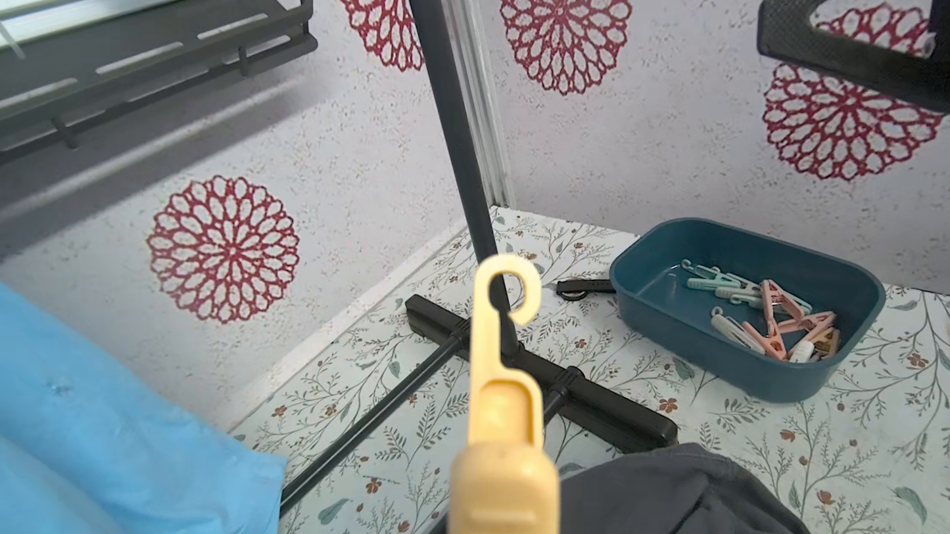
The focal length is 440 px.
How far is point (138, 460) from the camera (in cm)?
32.6
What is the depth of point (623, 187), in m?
0.725
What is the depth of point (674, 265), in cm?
58.2
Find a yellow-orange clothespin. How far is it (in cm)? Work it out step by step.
Location: (504, 477)
Endpoints: (450, 487), (559, 489)
Apparent size = sqrt((559 - 450)^2 + (489 - 487)^2) = 109 px
Physical size: about 1.5 cm
Distance from the camera = focal length * physical size / apparent size = 440 * 1.5 / 109 = 6.1 cm
